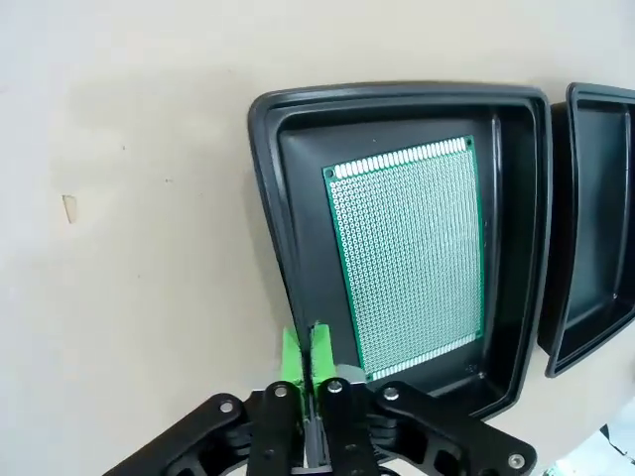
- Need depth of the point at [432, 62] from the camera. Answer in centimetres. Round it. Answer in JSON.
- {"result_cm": 15}
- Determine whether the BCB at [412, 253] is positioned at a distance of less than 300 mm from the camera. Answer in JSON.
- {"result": true}
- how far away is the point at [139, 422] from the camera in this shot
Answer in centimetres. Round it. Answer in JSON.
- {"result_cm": 16}
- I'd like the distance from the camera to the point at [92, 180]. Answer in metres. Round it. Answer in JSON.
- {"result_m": 0.13}
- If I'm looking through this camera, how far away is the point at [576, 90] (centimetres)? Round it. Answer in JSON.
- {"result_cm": 14}
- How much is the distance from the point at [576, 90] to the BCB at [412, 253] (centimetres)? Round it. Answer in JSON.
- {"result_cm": 13}
